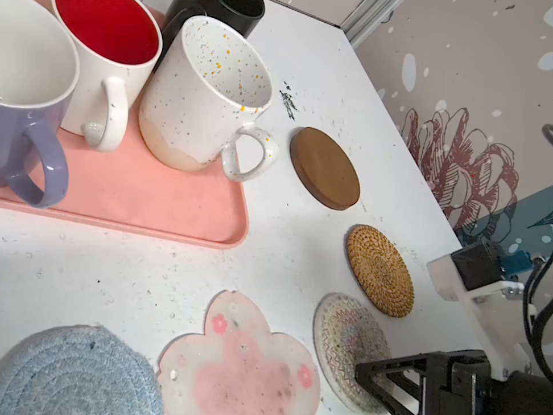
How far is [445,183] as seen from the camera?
2.562ft

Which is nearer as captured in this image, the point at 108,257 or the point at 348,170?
the point at 108,257

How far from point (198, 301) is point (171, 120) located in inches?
5.40

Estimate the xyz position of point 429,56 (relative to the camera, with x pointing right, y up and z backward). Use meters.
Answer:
(0.259, 0.252, -0.798)

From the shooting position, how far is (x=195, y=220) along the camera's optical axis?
1.100ft

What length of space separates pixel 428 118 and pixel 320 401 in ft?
1.936

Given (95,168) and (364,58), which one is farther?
(364,58)

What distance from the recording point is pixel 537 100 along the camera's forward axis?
69.6cm

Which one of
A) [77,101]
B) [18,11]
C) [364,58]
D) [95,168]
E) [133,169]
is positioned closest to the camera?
[18,11]

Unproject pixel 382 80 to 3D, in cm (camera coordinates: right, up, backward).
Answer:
(19.6, 23.5, -85.7)

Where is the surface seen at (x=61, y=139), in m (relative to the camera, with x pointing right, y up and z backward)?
(-0.169, 0.052, -0.275)

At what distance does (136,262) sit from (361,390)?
238 millimetres

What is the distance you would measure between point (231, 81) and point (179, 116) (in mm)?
82

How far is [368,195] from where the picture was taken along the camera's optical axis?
57.9 cm

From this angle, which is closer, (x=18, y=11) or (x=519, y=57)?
(x=18, y=11)

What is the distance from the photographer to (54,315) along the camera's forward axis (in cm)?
21.8

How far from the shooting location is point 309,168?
1.593ft

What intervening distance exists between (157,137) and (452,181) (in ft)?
1.979

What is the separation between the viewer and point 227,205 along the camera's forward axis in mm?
371

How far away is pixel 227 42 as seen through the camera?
33.7cm

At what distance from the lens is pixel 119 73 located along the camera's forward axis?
24.5 cm

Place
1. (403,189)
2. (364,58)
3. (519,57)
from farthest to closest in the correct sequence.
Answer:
(364,58), (519,57), (403,189)

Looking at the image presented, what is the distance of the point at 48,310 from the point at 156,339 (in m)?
0.079
